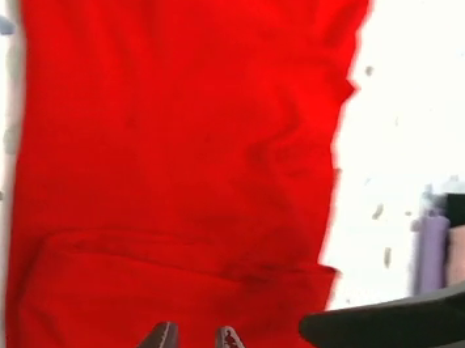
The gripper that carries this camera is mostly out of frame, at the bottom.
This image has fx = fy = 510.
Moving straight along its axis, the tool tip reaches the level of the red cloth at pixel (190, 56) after 6.0 inches.
